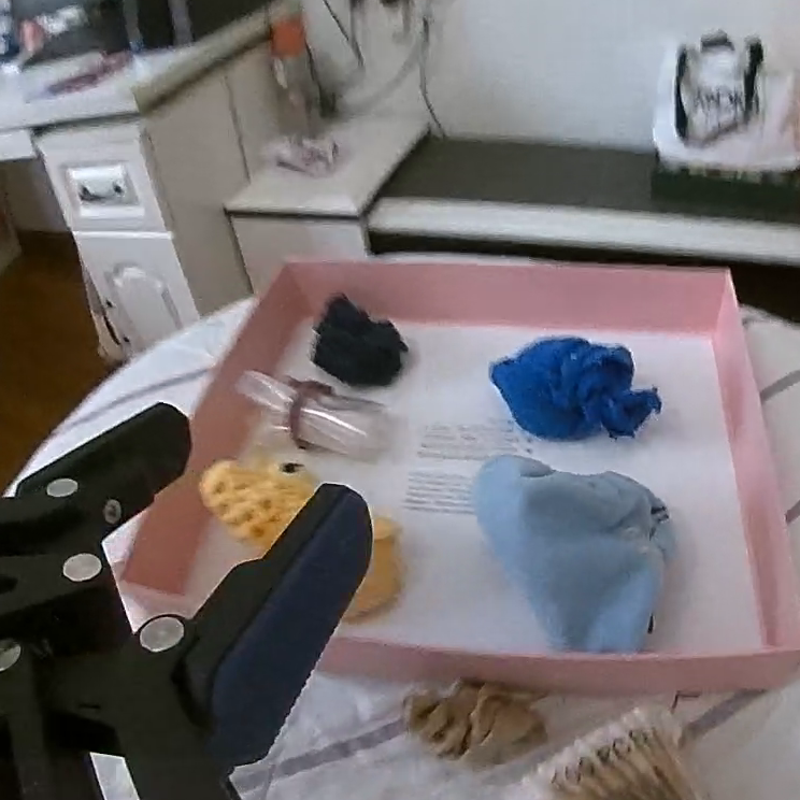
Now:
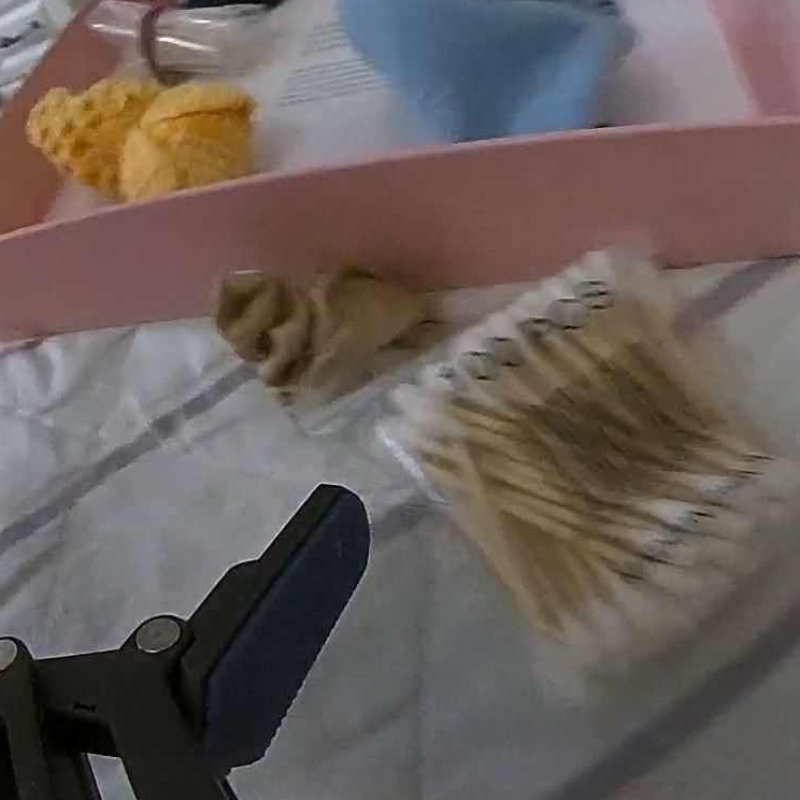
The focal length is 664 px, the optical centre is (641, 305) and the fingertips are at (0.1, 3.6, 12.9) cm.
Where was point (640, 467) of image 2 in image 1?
out of view
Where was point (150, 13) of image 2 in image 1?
[297, 399]
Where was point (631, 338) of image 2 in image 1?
[656, 762]
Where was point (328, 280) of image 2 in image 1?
[479, 706]
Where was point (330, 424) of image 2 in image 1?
[468, 771]
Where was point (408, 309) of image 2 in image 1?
[526, 722]
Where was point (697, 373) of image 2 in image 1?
[690, 780]
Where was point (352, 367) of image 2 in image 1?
[491, 753]
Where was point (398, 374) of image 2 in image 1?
[521, 762]
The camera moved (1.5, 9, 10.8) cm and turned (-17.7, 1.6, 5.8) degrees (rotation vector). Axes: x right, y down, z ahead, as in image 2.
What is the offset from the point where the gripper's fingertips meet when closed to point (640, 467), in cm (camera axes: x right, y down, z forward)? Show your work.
In image 1: out of view, so can't triangulate
Estimated depth ≈ 11.7 cm
Right of the camera = (x − centre x) × depth ÷ focal length = (640 − 641) × 11.7 ÷ 664 = 0.0 cm
Down from the camera = (y − centre y) × depth ÷ focal length = (467 − 305) × 11.7 ÷ 664 = 2.9 cm
From the fingertips = (right, down, depth) − fingertips = (0.0, 2.9, 11.7) − (0.1, 3.6, 12.9) = (-0.1, -0.7, -1.2) cm
Would closing now pinch that exact spot? maybe
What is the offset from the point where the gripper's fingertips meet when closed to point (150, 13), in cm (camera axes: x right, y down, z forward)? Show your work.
In image 1: (297, 399)
Lens distortion: too large to triangulate
Estimated depth ≈ 19.3 cm
Right of the camera ≈ -19.8 cm
Down from the camera ≈ -11.8 cm
From the fingertips = (right, down, depth) − fingertips = (-19.8, -11.8, 19.3) − (0.1, 3.6, 12.9) = (-19.9, -15.4, 6.4) cm
Would closing now pinch that exact spot? no
